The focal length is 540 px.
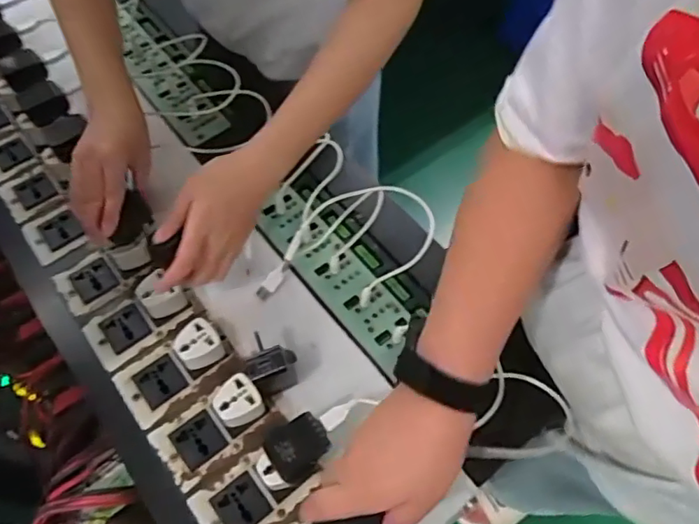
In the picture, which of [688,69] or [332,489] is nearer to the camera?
[688,69]

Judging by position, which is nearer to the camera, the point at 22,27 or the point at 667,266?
the point at 667,266

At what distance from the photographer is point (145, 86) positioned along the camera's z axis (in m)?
0.708

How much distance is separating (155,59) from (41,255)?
315 mm

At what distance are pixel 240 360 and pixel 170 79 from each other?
1.337 feet

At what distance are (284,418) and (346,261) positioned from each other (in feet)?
0.581

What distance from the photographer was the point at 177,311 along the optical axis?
55.6 cm

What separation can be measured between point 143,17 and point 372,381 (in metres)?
0.644

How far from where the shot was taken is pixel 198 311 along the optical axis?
55.7 cm

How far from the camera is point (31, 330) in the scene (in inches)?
23.79

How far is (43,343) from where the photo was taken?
61.0 centimetres

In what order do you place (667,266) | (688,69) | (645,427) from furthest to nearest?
(645,427)
(667,266)
(688,69)

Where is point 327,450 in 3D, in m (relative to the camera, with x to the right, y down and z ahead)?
(-0.018, 0.157, 0.451)

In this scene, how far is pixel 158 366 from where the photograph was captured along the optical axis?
526 mm

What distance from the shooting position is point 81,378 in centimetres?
58.1

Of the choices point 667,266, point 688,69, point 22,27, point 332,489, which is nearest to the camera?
point 688,69

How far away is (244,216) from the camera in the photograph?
19.85 inches

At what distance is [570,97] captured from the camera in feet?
0.961

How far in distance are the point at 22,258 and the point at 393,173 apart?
47.75 inches

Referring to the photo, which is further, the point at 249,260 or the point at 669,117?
the point at 249,260

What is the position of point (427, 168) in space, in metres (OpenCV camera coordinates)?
(0.234, -0.282, 1.634)

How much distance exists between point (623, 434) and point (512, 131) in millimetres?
231

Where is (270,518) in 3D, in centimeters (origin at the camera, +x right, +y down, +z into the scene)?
(-6.7, 21.7, 46.1)
